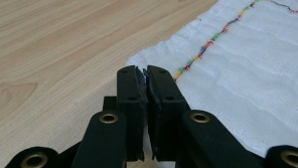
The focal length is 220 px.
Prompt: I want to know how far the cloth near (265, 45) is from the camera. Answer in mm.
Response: 219 millimeters

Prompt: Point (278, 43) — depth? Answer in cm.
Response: 22.2 centimeters

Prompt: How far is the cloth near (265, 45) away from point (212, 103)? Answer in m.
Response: 0.090 meters

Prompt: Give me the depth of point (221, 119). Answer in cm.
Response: 17.0 centimeters

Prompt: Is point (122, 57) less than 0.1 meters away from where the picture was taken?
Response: no

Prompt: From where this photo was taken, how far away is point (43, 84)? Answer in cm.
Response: 16.3 centimeters

